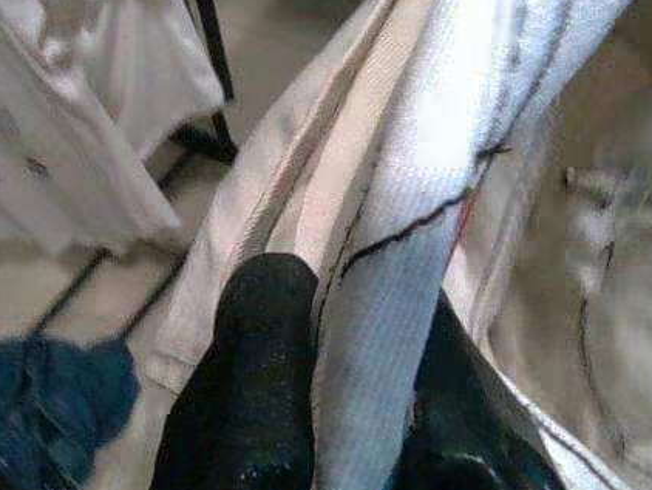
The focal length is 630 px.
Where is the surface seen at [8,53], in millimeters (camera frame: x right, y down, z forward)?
(-321, -194, 604)

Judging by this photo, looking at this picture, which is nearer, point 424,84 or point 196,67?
point 424,84

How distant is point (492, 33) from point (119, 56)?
724mm

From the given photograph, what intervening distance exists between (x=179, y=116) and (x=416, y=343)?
777 mm

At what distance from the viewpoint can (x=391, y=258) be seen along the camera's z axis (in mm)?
62

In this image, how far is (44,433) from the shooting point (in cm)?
88.2

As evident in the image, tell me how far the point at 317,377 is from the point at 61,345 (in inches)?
38.83

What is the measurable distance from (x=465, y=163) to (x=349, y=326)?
0.065 feet

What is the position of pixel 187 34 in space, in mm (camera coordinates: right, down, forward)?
(-163, -248, 724)

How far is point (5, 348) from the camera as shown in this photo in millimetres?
948

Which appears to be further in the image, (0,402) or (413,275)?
(0,402)

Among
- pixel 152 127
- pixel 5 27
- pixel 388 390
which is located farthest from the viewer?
pixel 152 127

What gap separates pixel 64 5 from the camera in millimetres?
566

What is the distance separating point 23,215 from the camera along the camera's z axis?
799mm

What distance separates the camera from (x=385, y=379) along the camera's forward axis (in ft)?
0.200

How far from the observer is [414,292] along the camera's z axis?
62mm

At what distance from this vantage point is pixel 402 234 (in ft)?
0.201

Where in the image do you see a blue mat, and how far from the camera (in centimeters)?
(20,404), 89.8 centimeters
